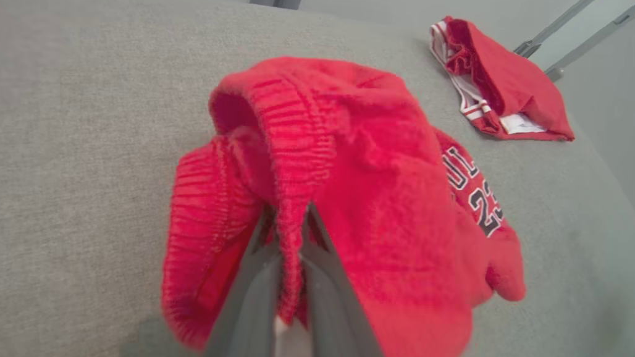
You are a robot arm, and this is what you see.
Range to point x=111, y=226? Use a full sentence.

The z-distance from the camera to point x=111, y=226 is 0.146 metres.

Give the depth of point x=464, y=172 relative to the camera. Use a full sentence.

From where the picture was taken, point x=464, y=172 is about 0.202 metres away.

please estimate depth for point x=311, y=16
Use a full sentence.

Measured from the camera, point x=311, y=16 is 0.331 metres away.

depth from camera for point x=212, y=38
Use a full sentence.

Point x=212, y=38 appears at a camera distance of 0.245 metres.

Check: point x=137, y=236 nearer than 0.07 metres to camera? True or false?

False

